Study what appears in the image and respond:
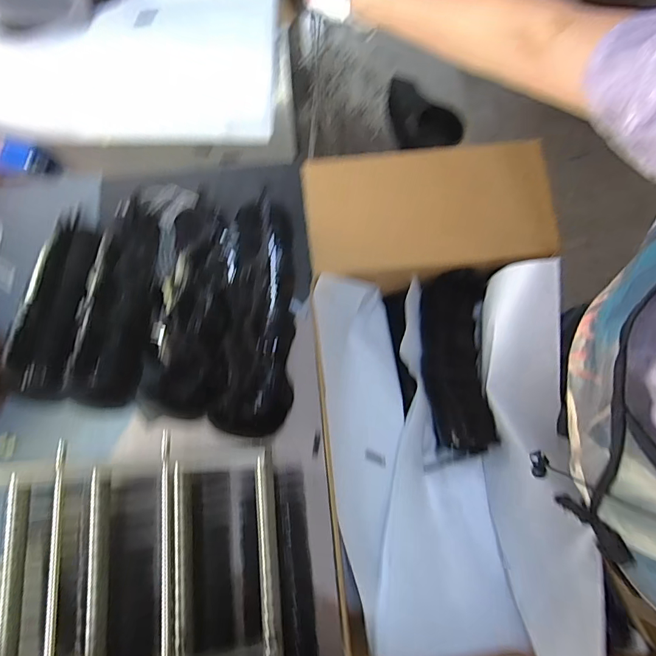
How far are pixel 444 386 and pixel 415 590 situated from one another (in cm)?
22.5

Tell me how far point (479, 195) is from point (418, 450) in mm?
319

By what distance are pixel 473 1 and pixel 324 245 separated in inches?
11.00

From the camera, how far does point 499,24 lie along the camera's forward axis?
37.8 cm

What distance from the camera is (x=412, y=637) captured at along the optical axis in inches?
16.44

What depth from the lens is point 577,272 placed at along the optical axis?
4.790ft

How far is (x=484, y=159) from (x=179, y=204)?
1.242 ft

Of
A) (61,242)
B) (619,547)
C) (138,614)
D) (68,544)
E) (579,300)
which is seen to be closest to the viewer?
(619,547)

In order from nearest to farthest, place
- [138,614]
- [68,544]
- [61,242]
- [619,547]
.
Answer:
[619,547] → [138,614] → [68,544] → [61,242]

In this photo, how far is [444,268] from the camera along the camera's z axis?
48.5 centimetres

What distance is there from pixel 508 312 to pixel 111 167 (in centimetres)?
51.8

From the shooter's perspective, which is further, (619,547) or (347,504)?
(347,504)

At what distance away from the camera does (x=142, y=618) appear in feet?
1.156

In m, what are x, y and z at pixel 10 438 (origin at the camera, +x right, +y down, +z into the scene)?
(-0.351, 0.122, 0.443)

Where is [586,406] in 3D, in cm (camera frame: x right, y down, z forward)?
(18.3, 5.5, 28.3)

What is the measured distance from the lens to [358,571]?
432 mm

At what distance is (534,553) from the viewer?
0.408m

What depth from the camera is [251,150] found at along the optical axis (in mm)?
521

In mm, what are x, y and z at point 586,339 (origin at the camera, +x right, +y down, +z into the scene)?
(183, 8, 284)

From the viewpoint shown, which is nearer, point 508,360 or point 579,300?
point 508,360

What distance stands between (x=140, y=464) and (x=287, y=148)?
41.0cm

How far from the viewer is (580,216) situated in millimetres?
1451

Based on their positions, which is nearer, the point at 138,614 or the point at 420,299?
the point at 138,614
